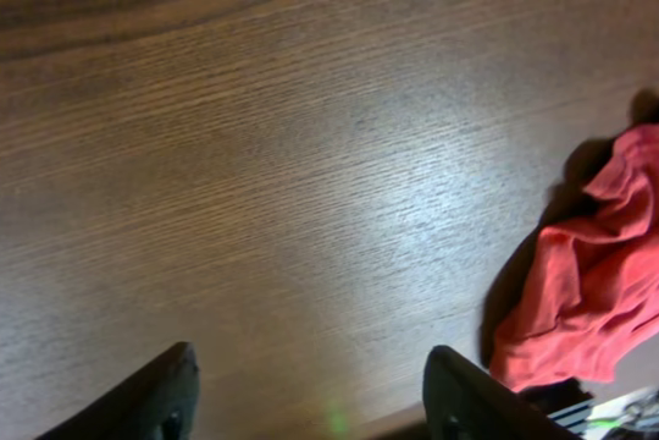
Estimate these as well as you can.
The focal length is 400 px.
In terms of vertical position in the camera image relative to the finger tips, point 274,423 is further down.
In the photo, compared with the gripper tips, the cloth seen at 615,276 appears higher.
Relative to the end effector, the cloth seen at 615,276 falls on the right.
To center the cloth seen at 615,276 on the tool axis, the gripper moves 17.2 centimetres right and 5.1 centimetres down.
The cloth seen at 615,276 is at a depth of 22.2 centimetres.
